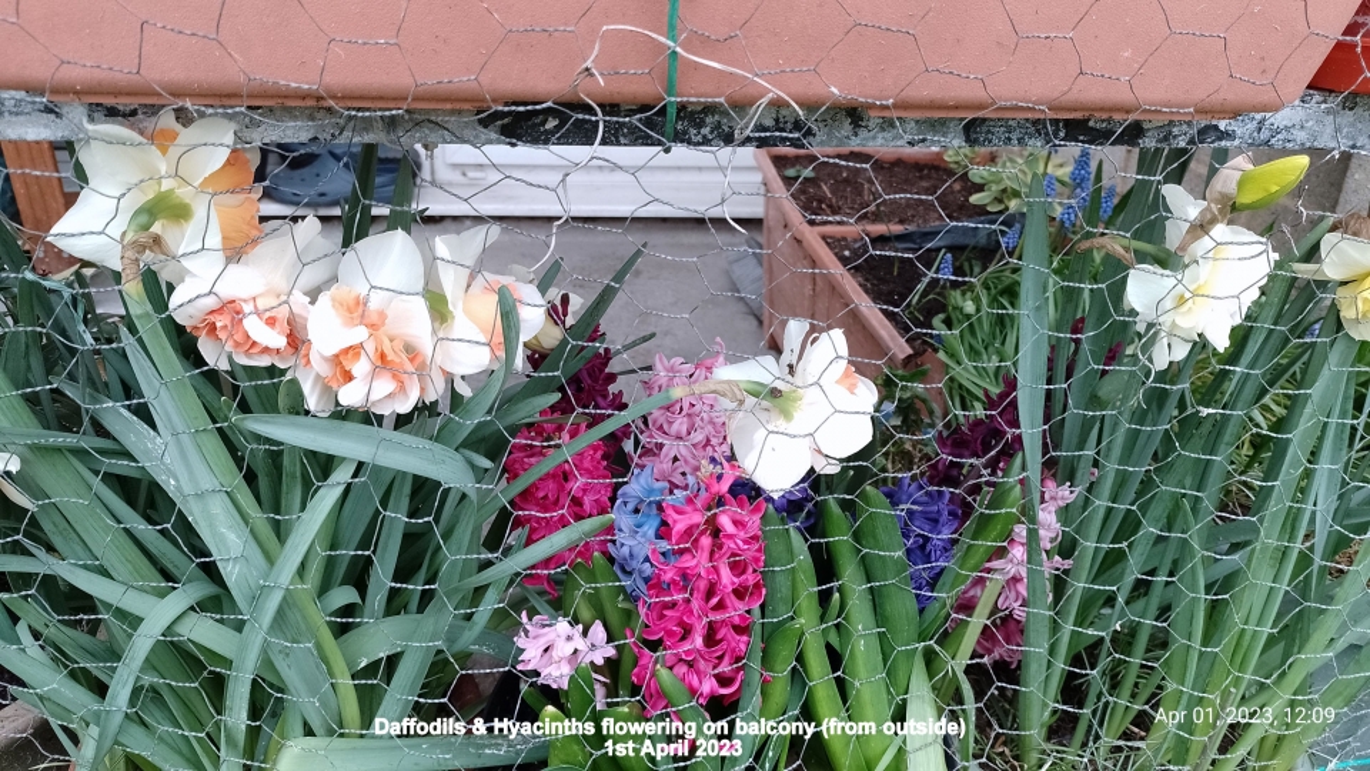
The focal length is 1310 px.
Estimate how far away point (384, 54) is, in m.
0.553
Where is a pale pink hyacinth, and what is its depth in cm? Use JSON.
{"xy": [1015, 578], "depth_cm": 77.5}
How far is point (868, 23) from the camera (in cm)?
57.5
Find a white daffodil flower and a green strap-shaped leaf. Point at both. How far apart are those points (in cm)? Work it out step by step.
White daffodil flower: pixel (163, 194), depth ≈ 60.2 cm
Green strap-shaped leaf: pixel (366, 444), depth ≈ 62.9 cm
Difference across the image ≈ 14.5 cm
Depth difference = 62.9 − 60.2 = 2.7 cm
Distance = √(difference across the image² + depth difference²) = √(14.5² + 2.7²) = 14.7 cm
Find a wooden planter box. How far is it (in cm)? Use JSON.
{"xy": [825, 274], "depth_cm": 127.8}
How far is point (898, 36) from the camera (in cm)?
58.2
